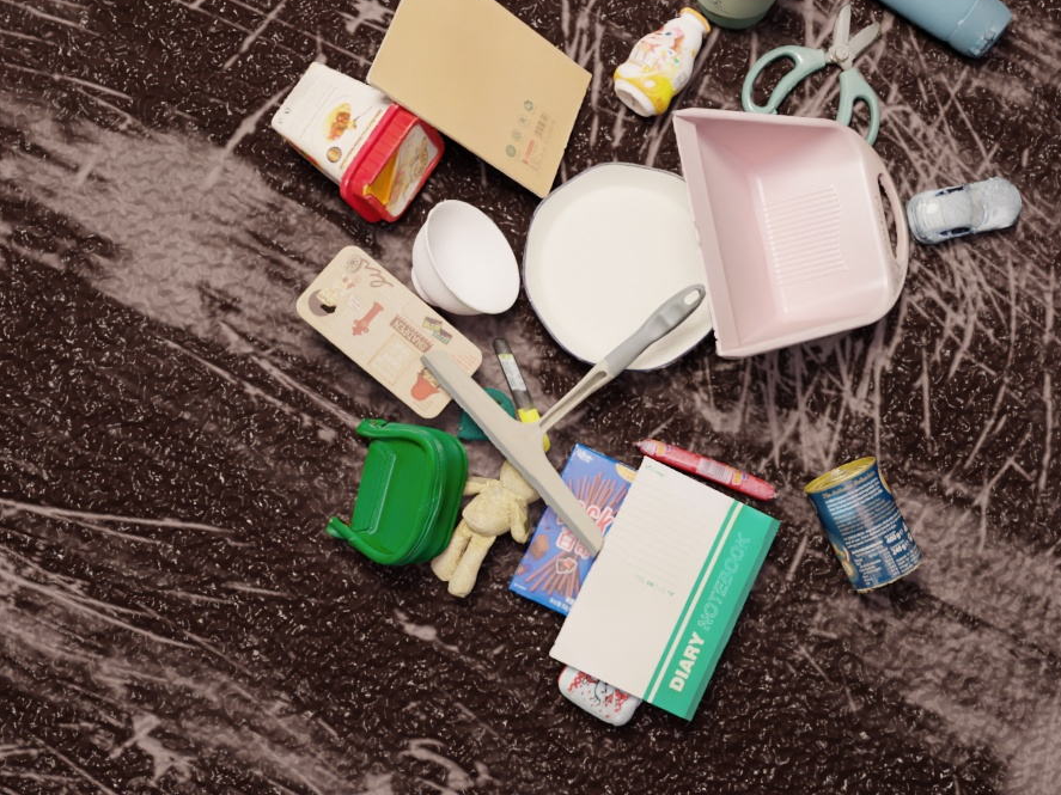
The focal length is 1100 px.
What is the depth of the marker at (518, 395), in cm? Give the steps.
Edge pixels: (496, 338), (547, 452)
True size across the line of sight ≈ 12.4 cm
Size in pixels = sqrt((547 - 496)^2 + (452 - 338)^2) = 125 px
Distance = focal length * true size / size in pixels = 1100 * 12.4 / 125 = 109.1 cm
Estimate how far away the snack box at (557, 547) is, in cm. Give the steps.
Edge pixels: (607, 456), (537, 603)
True size across the line of sight ≈ 16.0 cm
Size in pixels = sqrt((607 - 537)^2 + (603 - 456)^2) = 163 px
Distance = focal length * true size / size in pixels = 1100 * 16.0 / 163 = 108.0 cm
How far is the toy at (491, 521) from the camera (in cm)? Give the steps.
Edge pixels: (433, 572), (528, 484)
True size across the line of sight ≈ 12.5 cm
Size in pixels = sqrt((528 - 433)^2 + (572 - 484)^2) = 129 px
Distance = focal length * true size / size in pixels = 1100 * 12.5 / 129 = 106.6 cm
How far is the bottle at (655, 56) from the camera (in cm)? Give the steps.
Edge pixels: (699, 13), (627, 106)
True size across the line of sight ≈ 11.8 cm
Size in pixels = sqrt((699 - 627)^2 + (106 - 13)^2) = 118 px
Distance = focal length * true size / size in pixels = 1100 * 11.8 / 118 = 110.0 cm
